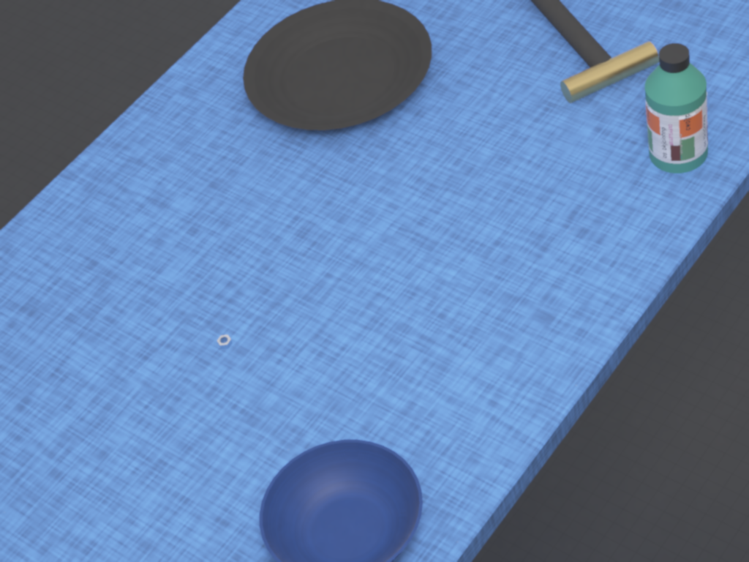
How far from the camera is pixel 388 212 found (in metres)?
1.714

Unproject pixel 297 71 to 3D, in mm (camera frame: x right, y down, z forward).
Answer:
(-90, -246, 1880)

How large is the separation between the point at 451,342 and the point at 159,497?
1.056 ft

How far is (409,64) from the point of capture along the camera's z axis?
1843 millimetres

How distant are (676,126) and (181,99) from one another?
599 mm

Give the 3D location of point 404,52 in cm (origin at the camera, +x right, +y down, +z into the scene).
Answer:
(3.4, -26.5, 186.1)

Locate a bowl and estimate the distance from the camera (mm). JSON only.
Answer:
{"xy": [341, 505], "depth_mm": 1479}

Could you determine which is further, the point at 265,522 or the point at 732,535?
the point at 732,535

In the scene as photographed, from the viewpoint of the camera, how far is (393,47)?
187.4 cm

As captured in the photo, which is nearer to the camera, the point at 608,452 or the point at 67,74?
the point at 608,452

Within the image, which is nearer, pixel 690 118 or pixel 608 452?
pixel 690 118

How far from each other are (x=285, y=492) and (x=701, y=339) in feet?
4.400

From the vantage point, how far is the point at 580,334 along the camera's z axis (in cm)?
156.3

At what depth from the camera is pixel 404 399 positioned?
1.550m

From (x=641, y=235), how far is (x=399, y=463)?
1.212 feet

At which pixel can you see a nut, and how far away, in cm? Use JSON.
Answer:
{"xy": [224, 339], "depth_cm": 163.5}

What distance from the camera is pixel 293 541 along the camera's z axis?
1.455 metres

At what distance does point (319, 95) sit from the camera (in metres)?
1.846

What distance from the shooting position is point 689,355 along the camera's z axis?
8.670 ft
